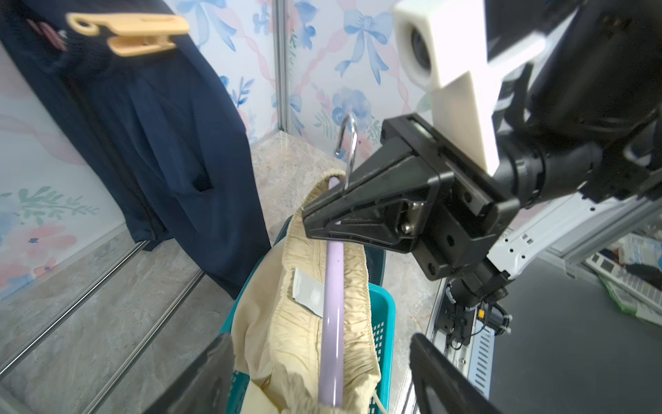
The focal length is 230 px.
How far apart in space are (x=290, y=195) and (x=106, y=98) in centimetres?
44.7

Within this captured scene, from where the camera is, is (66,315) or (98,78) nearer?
(98,78)

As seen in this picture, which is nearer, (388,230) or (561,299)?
(388,230)

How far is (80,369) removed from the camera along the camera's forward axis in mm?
387

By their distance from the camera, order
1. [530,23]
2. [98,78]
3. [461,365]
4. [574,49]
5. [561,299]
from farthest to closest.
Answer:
1. [561,299]
2. [461,365]
3. [98,78]
4. [574,49]
5. [530,23]

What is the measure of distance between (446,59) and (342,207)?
0.081m

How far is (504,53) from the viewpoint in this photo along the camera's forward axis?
8.9 cm

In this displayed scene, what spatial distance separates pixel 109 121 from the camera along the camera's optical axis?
1.062 ft

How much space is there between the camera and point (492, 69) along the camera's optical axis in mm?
92

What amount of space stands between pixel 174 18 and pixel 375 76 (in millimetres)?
593

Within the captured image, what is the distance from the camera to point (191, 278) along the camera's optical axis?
0.504 meters

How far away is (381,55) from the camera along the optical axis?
0.629 m

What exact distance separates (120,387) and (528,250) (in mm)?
710

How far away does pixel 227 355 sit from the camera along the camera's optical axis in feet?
0.290

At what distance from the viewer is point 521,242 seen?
0.399 metres

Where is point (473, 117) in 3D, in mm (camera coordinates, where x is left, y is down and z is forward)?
(-69, -41, 107)

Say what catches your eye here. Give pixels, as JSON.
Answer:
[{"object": "lilac hanger", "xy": [331, 315]}]

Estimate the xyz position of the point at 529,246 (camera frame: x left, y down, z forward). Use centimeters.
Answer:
(-34.6, 5.5, 39.2)
